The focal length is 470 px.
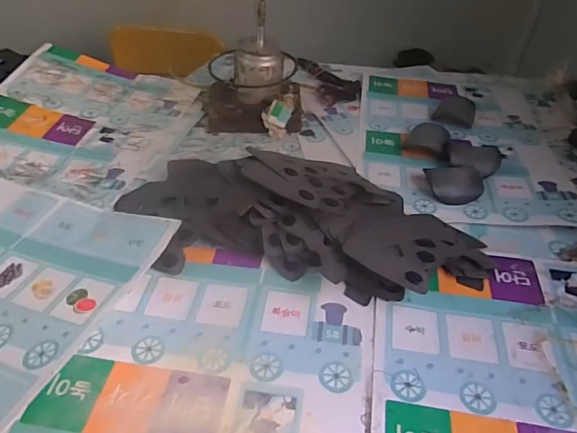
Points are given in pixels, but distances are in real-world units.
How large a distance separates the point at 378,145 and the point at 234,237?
16.45 inches

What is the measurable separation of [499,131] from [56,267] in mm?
914

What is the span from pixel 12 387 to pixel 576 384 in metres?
0.661

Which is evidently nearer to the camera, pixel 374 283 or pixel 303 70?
pixel 374 283

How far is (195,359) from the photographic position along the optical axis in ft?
1.931

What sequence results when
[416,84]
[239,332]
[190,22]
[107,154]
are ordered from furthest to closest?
1. [190,22]
2. [416,84]
3. [107,154]
4. [239,332]

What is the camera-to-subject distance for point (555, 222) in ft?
2.619

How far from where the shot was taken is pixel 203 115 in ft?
3.414

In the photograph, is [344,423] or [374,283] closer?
[344,423]

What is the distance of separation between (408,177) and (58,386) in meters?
0.648

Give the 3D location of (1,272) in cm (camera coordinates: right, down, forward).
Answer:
(-41.3, 8.0, 68.2)

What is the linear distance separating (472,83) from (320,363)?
969 millimetres

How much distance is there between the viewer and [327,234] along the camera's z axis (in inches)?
27.37

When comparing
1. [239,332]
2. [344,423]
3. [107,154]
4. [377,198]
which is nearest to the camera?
[344,423]

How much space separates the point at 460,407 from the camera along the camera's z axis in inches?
21.80

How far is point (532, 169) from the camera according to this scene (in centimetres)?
91.9

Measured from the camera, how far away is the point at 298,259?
0.691 metres

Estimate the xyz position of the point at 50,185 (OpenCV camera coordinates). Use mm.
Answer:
(-423, -56, 833)

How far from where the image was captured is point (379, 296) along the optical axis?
2.163 ft

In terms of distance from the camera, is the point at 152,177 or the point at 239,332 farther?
the point at 152,177

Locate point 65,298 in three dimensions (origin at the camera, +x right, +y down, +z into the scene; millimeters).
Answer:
(-294, 108, 625)

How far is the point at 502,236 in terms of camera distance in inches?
30.47

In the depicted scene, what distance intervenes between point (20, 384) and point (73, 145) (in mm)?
530
